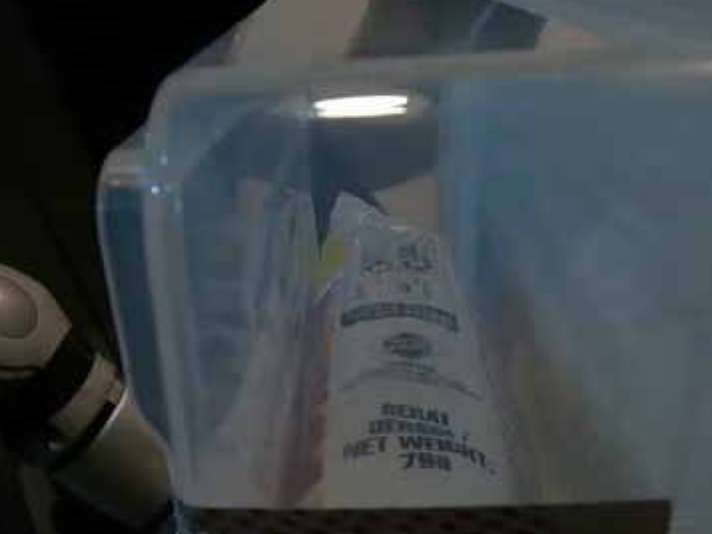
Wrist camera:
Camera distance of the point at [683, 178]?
Roughly 8.0cm.
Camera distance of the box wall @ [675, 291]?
Roughly 8.2cm.
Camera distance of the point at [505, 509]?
Roughly 6.6cm.
